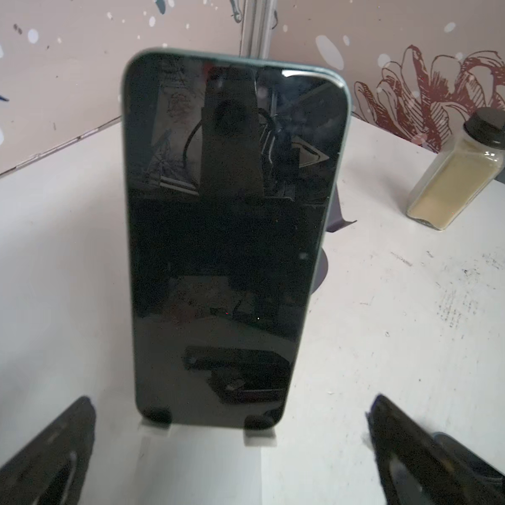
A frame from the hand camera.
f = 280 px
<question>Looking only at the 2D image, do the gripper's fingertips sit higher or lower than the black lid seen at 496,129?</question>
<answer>Lower</answer>
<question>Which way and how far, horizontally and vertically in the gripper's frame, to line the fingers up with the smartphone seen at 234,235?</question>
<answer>Right: 2 mm, up: 44 mm</answer>
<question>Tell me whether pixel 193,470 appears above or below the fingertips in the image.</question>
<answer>Below</answer>
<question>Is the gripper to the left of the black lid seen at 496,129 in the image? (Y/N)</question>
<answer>Y</answer>
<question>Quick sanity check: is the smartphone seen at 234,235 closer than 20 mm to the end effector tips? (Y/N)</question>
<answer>N</answer>
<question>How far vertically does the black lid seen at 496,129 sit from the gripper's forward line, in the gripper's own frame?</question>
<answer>Up: 64 mm</answer>
